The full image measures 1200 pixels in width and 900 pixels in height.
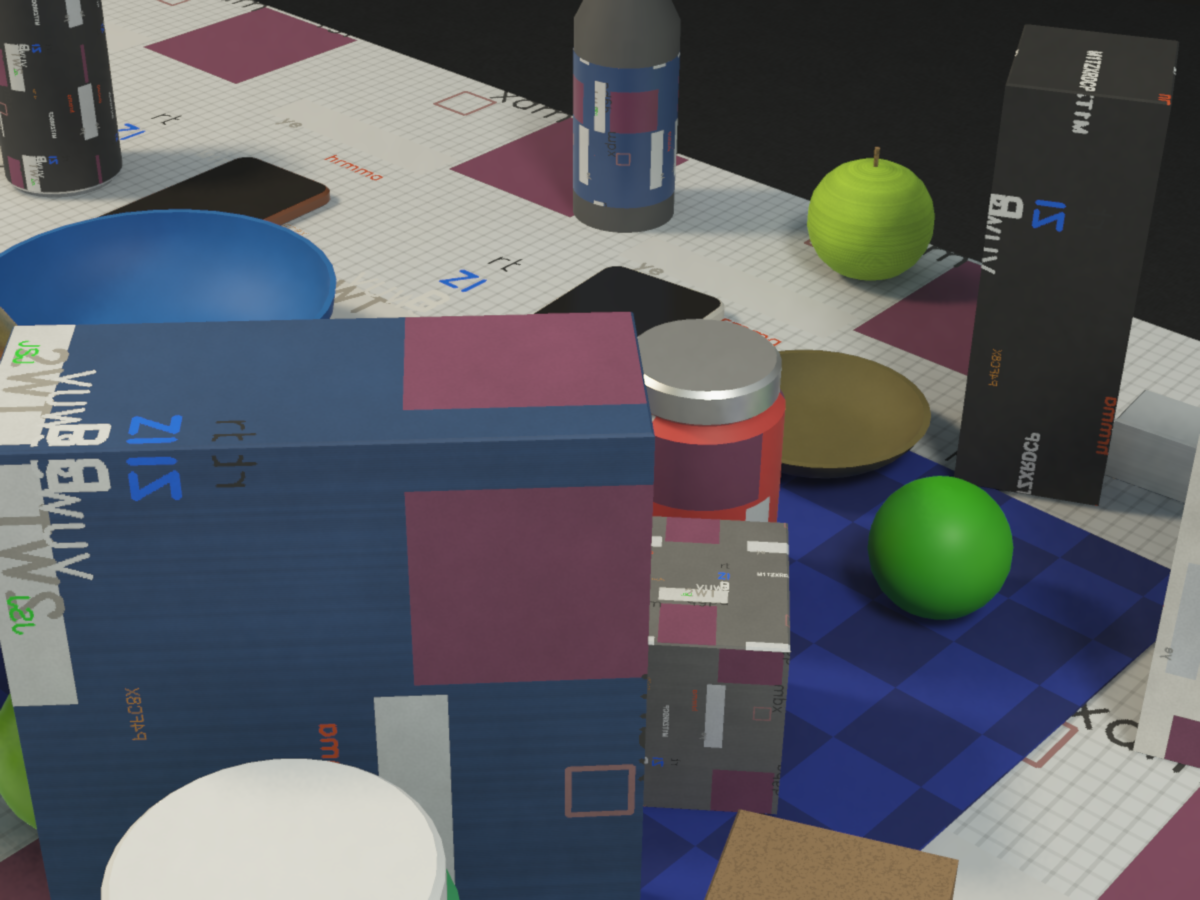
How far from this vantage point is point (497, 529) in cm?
49.5

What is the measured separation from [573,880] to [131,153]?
2.348 ft

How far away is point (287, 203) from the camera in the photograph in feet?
3.54

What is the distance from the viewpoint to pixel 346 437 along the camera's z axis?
48.0 centimetres

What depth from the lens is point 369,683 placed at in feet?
1.70

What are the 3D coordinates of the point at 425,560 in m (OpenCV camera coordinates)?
(-0.045, 0.028, 0.499)

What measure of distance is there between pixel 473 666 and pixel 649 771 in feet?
0.57

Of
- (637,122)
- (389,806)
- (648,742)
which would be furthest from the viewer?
(637,122)

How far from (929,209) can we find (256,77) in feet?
1.57

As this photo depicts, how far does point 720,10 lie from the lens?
10.504 ft

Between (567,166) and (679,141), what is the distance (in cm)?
163.3

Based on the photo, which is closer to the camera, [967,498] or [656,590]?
[656,590]

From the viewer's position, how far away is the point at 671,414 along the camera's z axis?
720mm

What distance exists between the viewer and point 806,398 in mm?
913

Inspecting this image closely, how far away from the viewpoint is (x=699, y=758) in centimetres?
67.2

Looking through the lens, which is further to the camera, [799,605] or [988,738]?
[799,605]

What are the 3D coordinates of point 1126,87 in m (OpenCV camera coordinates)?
(0.206, -0.142, 0.760)
